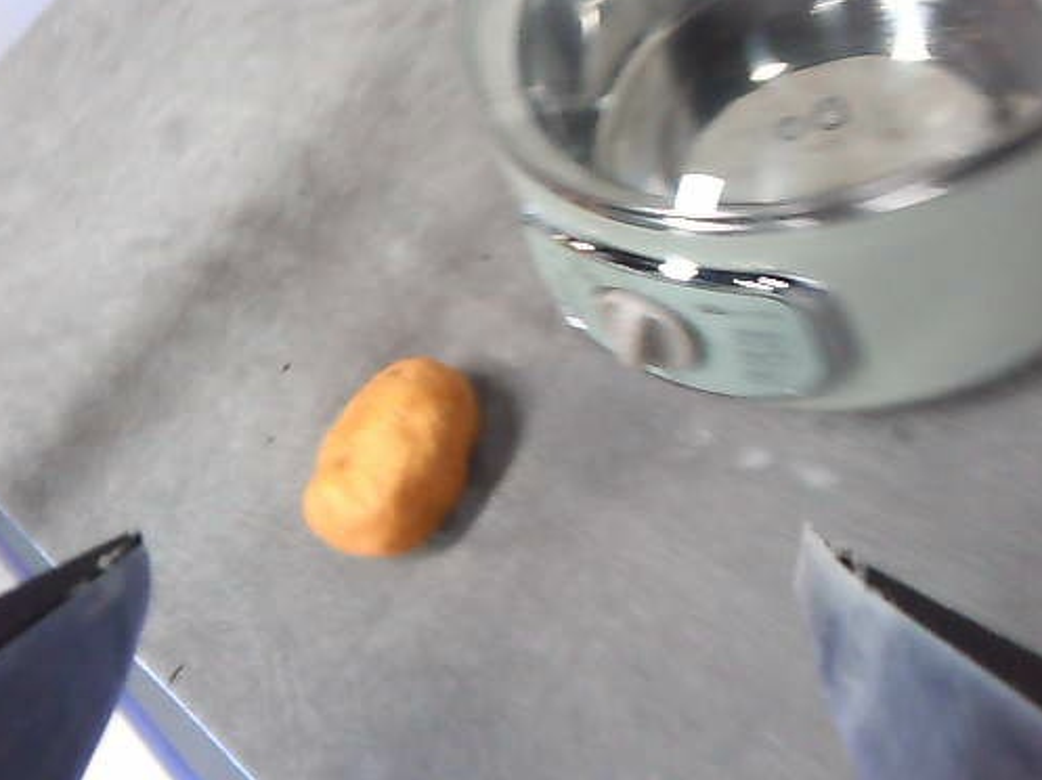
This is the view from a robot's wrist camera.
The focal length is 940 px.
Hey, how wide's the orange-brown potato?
Looks like 6 centimeters.
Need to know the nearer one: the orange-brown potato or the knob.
The closer one is the knob.
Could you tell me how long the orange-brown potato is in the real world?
Approximately 9 centimeters.
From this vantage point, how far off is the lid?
About 43 centimeters.
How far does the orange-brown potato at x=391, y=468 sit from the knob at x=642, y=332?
Looks like 12 centimeters.
